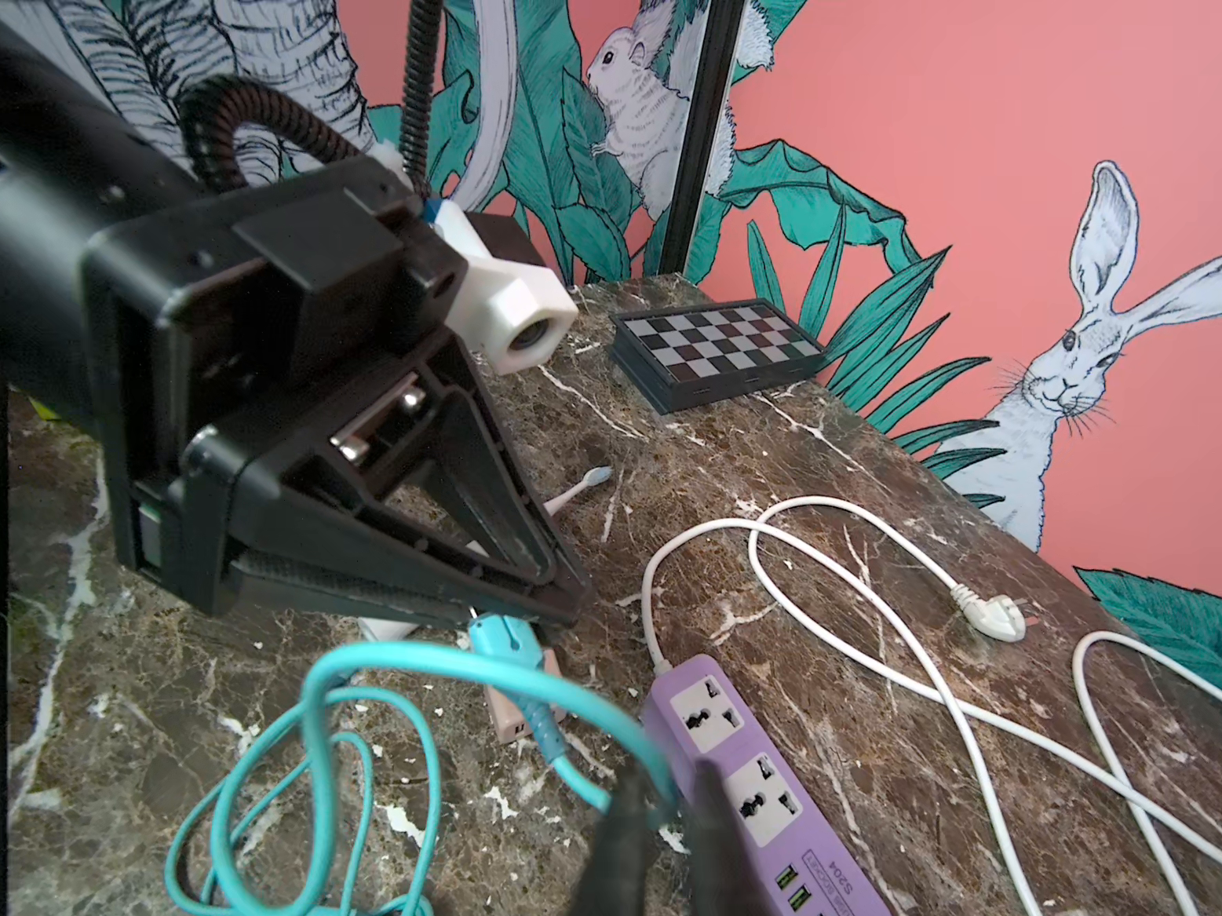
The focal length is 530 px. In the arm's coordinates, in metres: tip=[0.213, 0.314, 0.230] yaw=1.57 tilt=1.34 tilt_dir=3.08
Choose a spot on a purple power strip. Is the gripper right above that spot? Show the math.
Purple power strip: pixel (698, 717)
Spot straight below the gripper: (666, 786)
Gap right in the image ≈ 0.063 m
Gap up in the image ≈ 0.114 m
Image right, in the arm's axes = (cos(yaw), sin(yaw)) = (cos(1.57), sin(1.57)) = (0.001, 1.000)
Image up, in the arm's axes = (-sin(yaw), cos(yaw)) = (-1.000, 0.001)
Move = gap right · image right + gap up · image up = 0.063 · (0.001, 1.000) + 0.114 · (-1.000, 0.001) = (-0.114, 0.063) m
New position = tip + move = (0.213, 0.314) + (-0.114, 0.063) = (0.099, 0.377) m
Length of the move = √((-0.114)² + 0.063²) = 0.130 m
Lined up (within 0.02 m)? 0.130 ≥ 0.02, so no
